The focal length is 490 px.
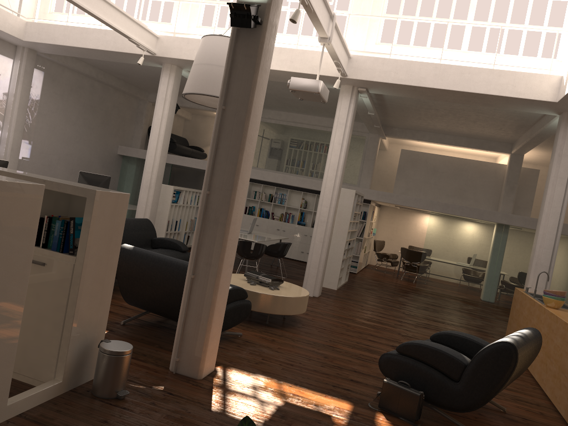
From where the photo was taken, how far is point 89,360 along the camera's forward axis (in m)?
4.86

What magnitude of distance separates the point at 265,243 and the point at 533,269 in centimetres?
977

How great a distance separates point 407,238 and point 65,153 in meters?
13.8

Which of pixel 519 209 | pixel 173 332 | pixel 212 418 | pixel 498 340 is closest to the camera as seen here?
pixel 212 418

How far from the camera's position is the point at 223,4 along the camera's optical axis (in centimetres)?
1166

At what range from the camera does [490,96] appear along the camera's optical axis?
1011 centimetres

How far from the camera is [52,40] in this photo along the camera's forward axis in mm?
12844

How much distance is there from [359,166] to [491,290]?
6.10 metres

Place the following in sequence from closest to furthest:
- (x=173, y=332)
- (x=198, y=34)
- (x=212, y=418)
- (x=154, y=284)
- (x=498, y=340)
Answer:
(x=212, y=418) < (x=498, y=340) < (x=154, y=284) < (x=173, y=332) < (x=198, y=34)

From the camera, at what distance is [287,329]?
827 cm

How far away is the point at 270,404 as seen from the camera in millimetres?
5167

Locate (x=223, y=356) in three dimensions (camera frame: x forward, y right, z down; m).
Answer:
(6.34, -0.78, 1.86)

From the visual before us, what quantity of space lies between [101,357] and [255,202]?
14.1m

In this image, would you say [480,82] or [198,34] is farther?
[198,34]

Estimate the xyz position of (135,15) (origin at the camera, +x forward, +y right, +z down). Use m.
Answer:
(13.52, -4.08, -5.44)

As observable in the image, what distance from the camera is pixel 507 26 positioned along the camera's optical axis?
9.93m

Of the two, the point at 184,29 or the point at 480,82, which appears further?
the point at 184,29

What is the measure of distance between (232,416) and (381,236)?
17276 mm

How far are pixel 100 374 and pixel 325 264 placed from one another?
299 inches

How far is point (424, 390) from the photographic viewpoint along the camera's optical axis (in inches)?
218

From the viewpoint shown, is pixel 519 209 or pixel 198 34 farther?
pixel 519 209

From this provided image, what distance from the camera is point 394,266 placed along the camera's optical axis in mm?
19433

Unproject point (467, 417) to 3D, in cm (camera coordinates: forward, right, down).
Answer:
(583, 218, 243)
